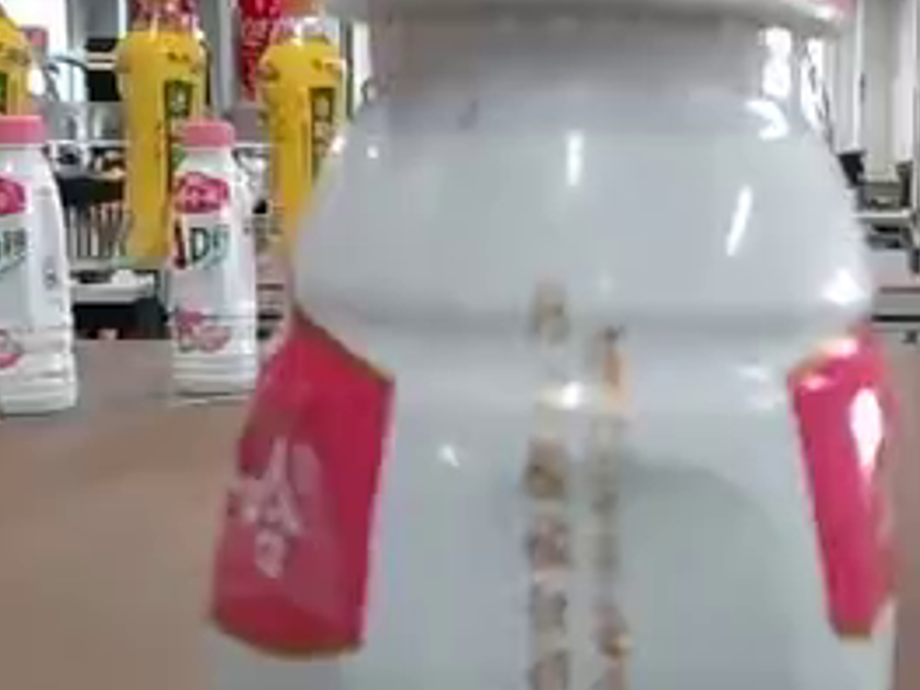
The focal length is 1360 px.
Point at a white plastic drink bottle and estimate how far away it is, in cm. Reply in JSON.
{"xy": [550, 583], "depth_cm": 9.2}
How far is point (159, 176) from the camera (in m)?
1.029
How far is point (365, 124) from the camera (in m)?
0.102
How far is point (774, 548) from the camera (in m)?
0.094
